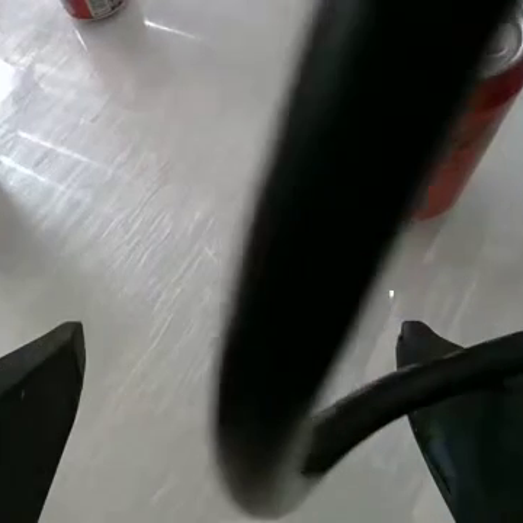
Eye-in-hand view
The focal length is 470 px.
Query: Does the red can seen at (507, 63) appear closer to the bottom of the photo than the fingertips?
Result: No.
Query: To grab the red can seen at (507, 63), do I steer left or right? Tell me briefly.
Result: Confirmed: right.
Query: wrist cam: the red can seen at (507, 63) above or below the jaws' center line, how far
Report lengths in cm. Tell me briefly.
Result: Looks like 6.8 cm up.
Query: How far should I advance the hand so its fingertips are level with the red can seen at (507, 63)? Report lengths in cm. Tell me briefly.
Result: About 11.1 cm along the axis.
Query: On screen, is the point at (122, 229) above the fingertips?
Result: Yes.
